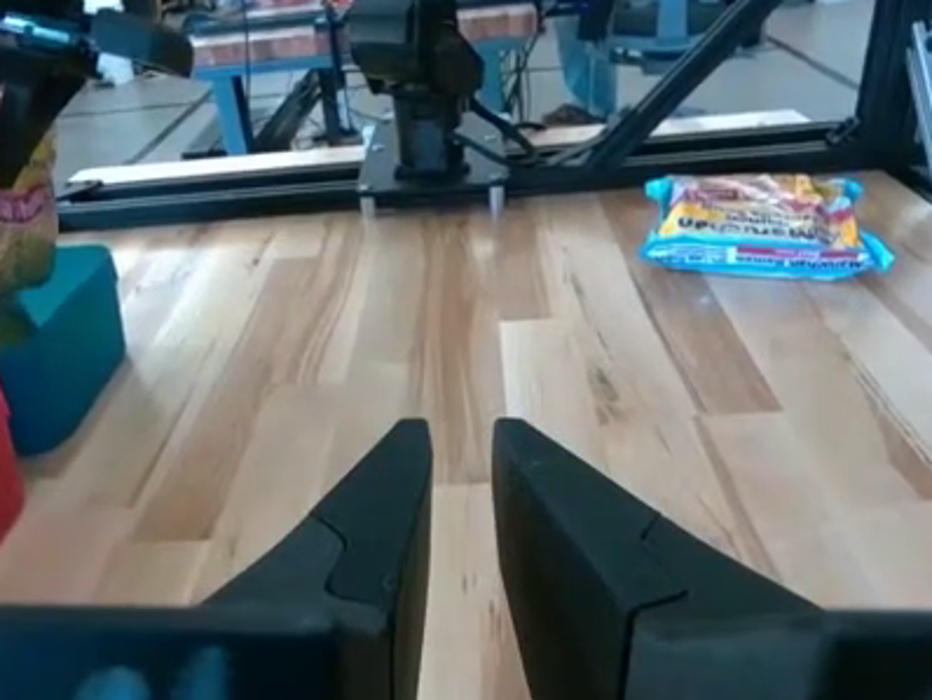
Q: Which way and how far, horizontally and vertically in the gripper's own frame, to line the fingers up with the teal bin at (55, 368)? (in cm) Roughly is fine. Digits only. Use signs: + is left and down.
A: (19, 10)
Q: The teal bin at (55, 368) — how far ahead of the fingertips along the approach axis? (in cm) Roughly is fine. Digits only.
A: 27
